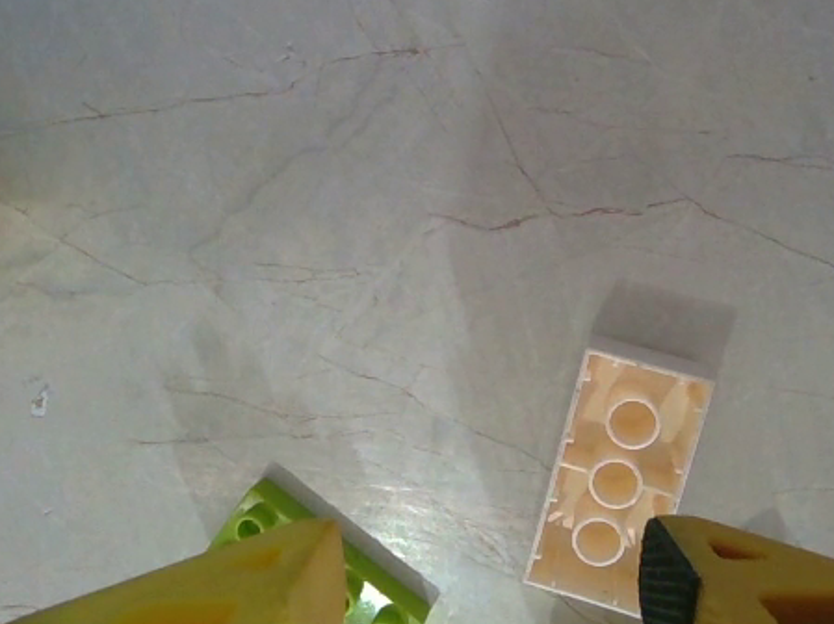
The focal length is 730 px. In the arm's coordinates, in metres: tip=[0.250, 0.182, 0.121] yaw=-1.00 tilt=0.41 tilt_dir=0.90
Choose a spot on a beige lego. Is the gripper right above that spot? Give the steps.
Beige lego: pixel (625, 472)
Where the gripper would land: (546, 382)
Gap right in the picture ≈ 0.021 m
Gap up in the picture ≈ -0.018 m
Picture right, in the arm's axes = (cos(yaw), sin(yaw)) = (cos(-1.00), sin(-1.00)) = (0.540, -0.841)
Picture up, in the arm's axes = (-sin(yaw), cos(yaw)) = (0.841, 0.540)
Move = gap right · picture right + gap up · picture up = 0.021 · (0.540, -0.841) + (-0.018) · (0.841, 0.540) = (-0.004, -0.027) m
New position = tip + move = (0.250, 0.182) + (-0.004, -0.027) = (0.246, 0.155) m
Distance to move = √((-0.004)² + (-0.027)²) = 0.027 m
Lined up (within 0.02 m)? 0.027 ≥ 0.02, so no
